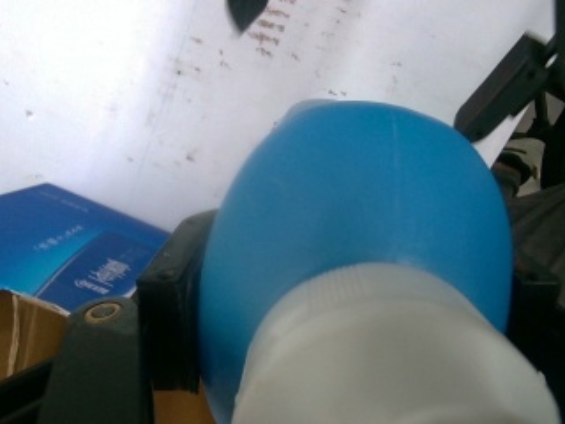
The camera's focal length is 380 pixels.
Q1. Let me know the depth of the spot at <242, 218>. (Unit: cm) A rough figure will do. Reply in plain English.
A1. Approximately 8 cm.

Q2. Now find how far the spot at <253, 143> is from the spot at <189, 359>. (Unit: cm) A rough figure will do. Reply in plain English.
A2. Just about 29 cm.

Q3. distance from the spot at <117, 126> to the spot at <242, 218>? (Unit: cm) A rough figure will do. Reply in plain English.
A3. I'd say 33 cm.

